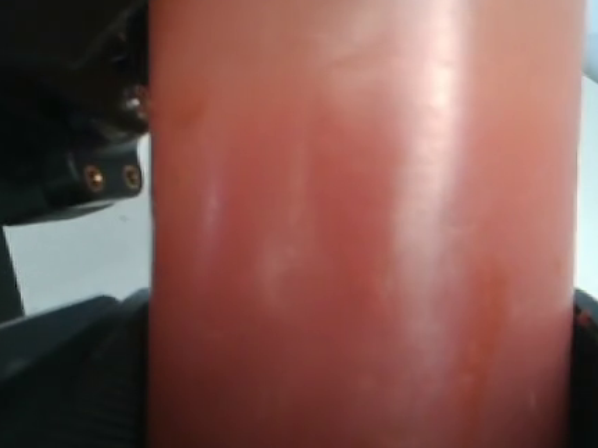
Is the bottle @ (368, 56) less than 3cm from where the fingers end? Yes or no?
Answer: No.
